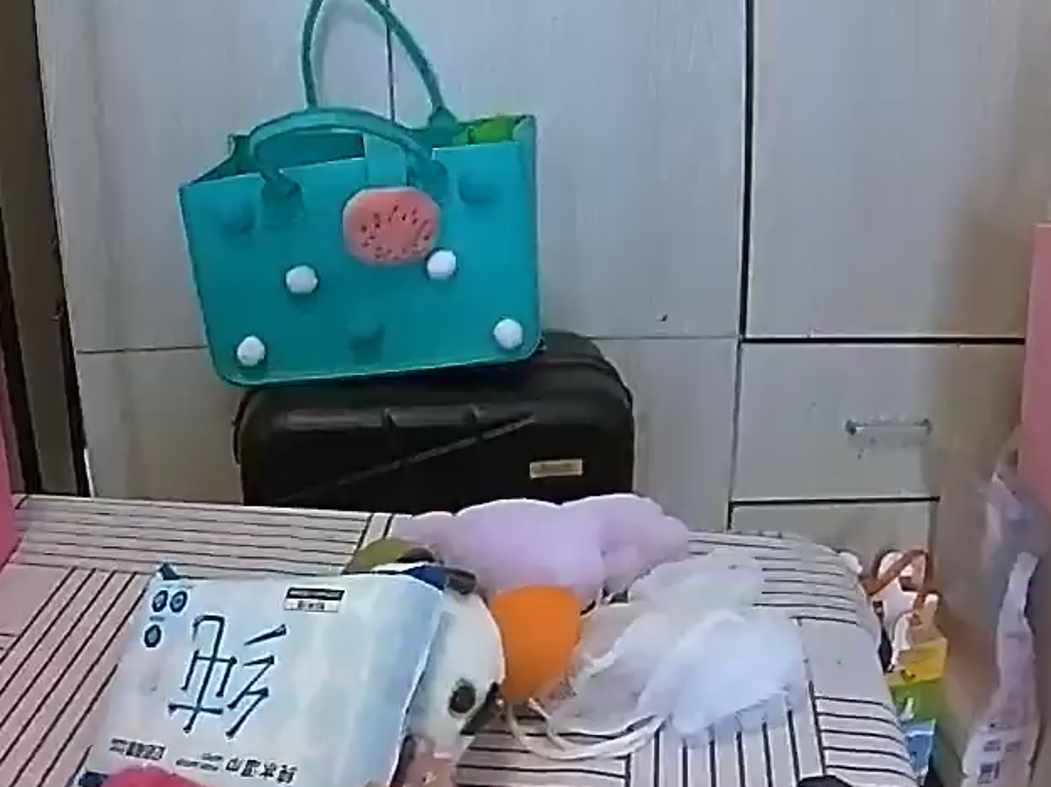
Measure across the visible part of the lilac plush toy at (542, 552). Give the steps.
Physical size: about 10.8 cm
Endpoints: (435, 556), (691, 547)
Apparent size = sqrt((691 - 435)^2 + (556 - 547)^2) = 256 px
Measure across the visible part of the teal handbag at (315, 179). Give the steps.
Physical size: about 29.8 cm
Endpoints: (181, 191), (533, 161)
Apparent size = sqrt((533 - 181)^2 + (191 - 161)^2) = 353 px
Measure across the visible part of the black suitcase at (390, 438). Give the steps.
Physical size: about 34.9 cm
Endpoints: (238, 459), (631, 405)
Apparent size = sqrt((631 - 238)^2 + (459 - 405)^2) = 397 px
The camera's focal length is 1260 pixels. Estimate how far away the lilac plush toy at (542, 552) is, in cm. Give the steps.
Depth = focal length * physical size / apparent size = 1260 * 10.8 / 256 = 53.2 cm
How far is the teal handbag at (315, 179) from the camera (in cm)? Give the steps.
Depth = focal length * physical size / apparent size = 1260 * 29.8 / 353 = 106.4 cm
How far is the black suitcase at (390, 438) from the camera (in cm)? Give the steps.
Depth = focal length * physical size / apparent size = 1260 * 34.9 / 397 = 110.8 cm
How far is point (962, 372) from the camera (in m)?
1.256
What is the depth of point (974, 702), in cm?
124.6
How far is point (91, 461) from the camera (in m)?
1.359
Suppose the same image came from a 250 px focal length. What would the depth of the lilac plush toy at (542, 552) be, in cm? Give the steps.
Depth = focal length * physical size / apparent size = 250 * 10.8 / 256 = 10.5 cm
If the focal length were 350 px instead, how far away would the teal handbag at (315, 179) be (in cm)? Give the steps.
Depth = focal length * physical size / apparent size = 350 * 29.8 / 353 = 29.5 cm
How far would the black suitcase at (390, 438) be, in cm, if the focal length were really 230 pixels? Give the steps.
Depth = focal length * physical size / apparent size = 230 * 34.9 / 397 = 20.2 cm
